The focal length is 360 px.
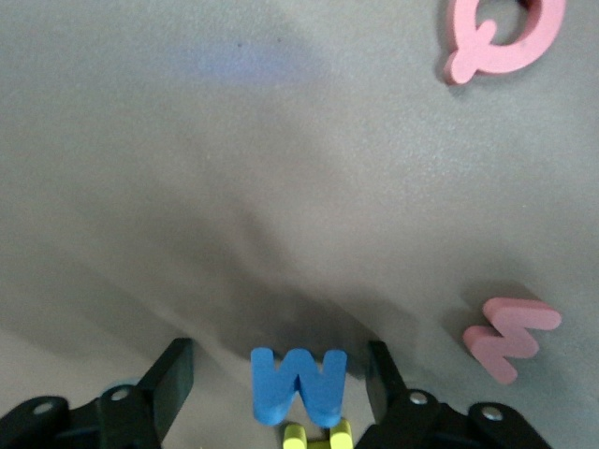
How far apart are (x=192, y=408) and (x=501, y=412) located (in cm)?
12.0

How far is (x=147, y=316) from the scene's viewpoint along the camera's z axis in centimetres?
14.3

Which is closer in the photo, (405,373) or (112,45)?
(112,45)

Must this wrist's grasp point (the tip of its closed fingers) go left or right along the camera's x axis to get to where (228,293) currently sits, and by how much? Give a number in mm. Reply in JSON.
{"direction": "left", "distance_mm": 18}

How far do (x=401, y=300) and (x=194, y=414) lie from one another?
0.102 meters

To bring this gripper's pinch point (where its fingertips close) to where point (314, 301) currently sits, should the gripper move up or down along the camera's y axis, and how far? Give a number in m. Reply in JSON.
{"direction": "up", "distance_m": 0.034}

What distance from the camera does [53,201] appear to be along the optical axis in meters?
0.130

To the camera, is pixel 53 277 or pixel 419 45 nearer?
pixel 419 45

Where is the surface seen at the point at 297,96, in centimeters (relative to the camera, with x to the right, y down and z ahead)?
(-0.2, -4.3, 11.9)

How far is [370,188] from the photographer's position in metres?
0.128

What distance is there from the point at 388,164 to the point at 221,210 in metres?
0.061

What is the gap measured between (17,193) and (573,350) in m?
0.222

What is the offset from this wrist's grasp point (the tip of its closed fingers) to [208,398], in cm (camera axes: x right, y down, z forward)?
(-3.0, 1.0, -1.0)

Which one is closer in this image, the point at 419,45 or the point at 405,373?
the point at 419,45

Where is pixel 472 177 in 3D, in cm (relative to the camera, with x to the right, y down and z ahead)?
(5.9, -1.8, 12.6)

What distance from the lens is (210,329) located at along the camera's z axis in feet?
0.474

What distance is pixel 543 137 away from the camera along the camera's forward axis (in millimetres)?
122

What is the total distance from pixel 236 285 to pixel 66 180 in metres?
0.071

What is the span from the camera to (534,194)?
0.128 metres

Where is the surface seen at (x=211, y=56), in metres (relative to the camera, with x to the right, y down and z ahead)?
(-0.029, -0.055, 0.116)

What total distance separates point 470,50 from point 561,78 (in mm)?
35

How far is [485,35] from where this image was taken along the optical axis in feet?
0.351

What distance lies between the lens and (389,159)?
125 mm

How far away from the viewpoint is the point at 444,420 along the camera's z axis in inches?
4.17

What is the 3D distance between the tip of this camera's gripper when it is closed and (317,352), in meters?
0.027
